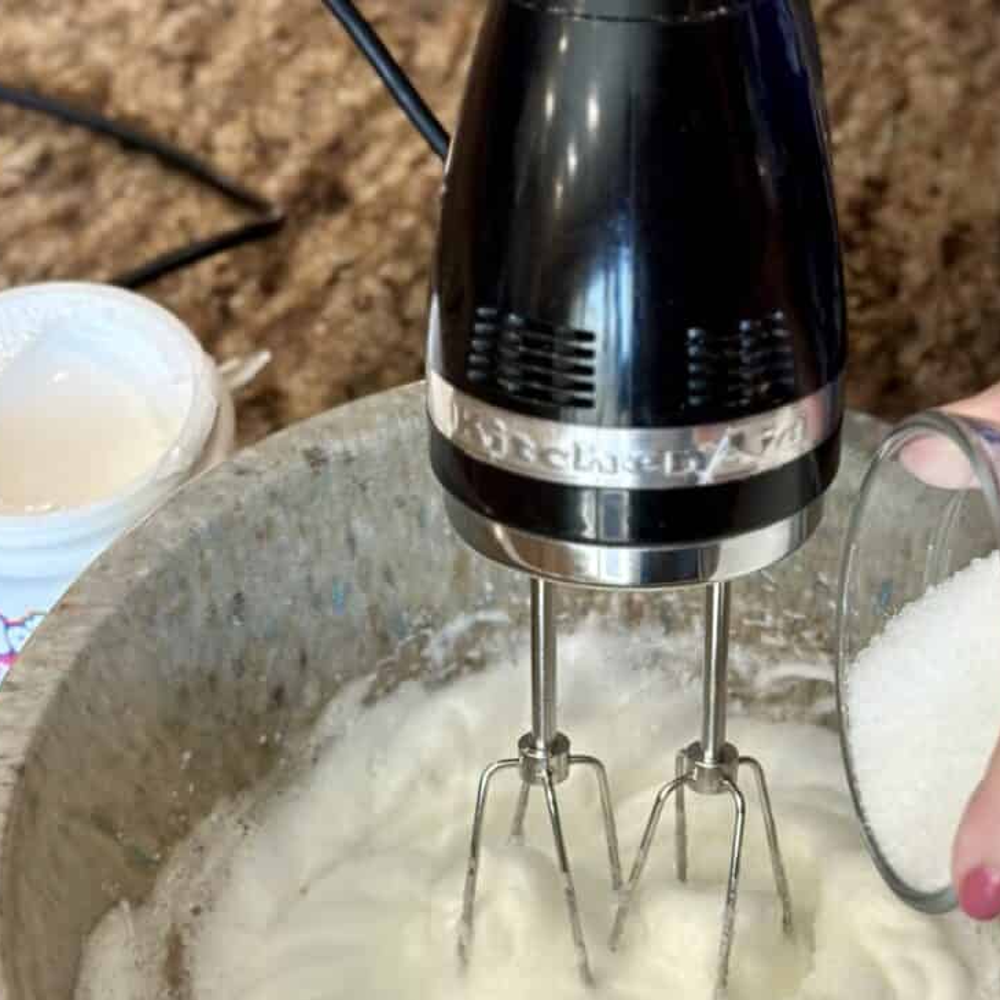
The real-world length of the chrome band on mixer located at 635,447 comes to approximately 8.6 centimeters.
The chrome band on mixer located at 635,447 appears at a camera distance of 63.8 centimeters.
